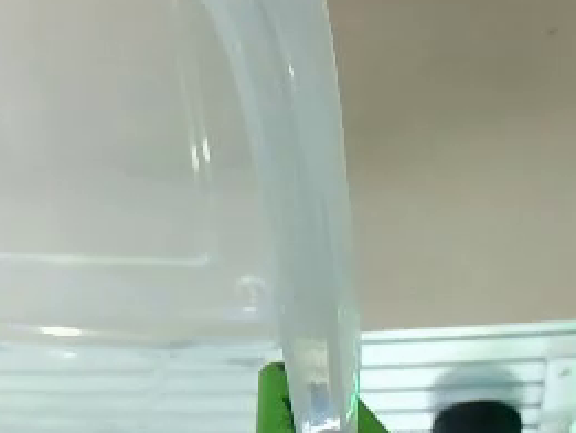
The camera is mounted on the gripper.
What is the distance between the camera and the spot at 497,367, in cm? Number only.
62.2
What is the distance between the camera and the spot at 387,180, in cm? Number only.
33.9
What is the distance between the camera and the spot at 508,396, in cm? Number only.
64.0
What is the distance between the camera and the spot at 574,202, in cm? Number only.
33.6
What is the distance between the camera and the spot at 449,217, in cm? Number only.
34.9
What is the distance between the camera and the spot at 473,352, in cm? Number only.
61.5
